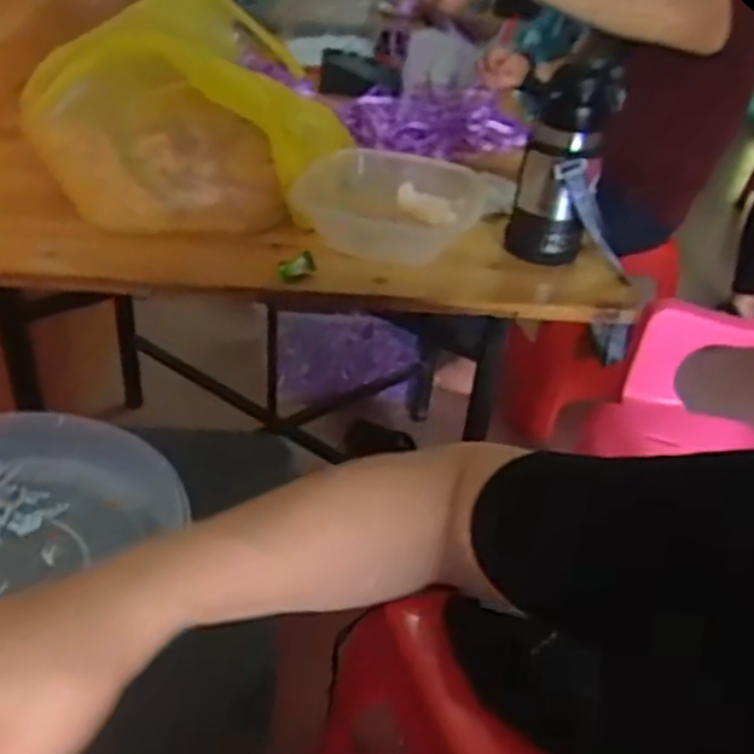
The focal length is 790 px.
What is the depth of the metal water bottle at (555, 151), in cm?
87.1
